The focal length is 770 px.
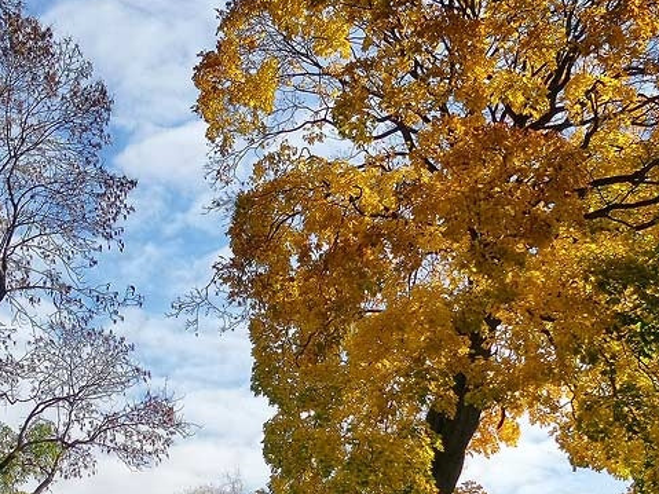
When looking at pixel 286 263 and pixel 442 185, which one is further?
pixel 286 263

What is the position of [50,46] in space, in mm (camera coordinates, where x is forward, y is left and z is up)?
(14388, 5044, 3582)

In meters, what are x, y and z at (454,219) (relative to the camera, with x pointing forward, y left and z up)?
(10.61, -1.72, 0.35)

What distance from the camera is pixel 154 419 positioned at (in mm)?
14391

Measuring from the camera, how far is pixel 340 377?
12.0m

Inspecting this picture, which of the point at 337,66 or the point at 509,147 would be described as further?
the point at 337,66

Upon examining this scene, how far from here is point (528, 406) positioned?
44.5 feet

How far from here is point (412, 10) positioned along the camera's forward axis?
12357mm

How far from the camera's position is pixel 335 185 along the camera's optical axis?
12766mm

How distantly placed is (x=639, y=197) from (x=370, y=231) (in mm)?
4578

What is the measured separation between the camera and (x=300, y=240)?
12855mm

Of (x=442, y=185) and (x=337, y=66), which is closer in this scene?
(x=442, y=185)

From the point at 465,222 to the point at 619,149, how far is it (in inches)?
162

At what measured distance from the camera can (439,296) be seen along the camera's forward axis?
11.6 metres

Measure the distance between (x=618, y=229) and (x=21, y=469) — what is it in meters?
11.4

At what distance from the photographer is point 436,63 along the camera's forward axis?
12561 millimetres

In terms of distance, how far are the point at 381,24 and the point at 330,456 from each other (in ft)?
22.4

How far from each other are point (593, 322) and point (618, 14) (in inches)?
177

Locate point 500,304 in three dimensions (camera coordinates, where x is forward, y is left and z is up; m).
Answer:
(10.85, -2.42, -0.84)

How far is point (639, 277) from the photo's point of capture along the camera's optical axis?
10506 mm

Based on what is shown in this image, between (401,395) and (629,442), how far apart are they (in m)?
3.48
